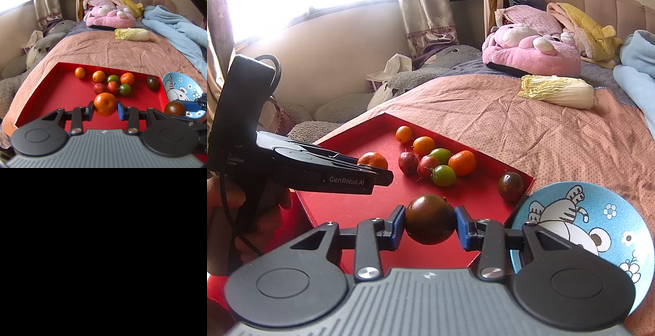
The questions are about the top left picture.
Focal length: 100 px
[INFO] viewer distance to the matte red tray at (58, 93): 23.7 cm
[INFO] the dimpled round orange at (105, 104) or pixel (57, 29) in front: the dimpled round orange at (105, 104)
[INFO] farther item, pixel (113, 69) vs pixel (70, 15): pixel (70, 15)
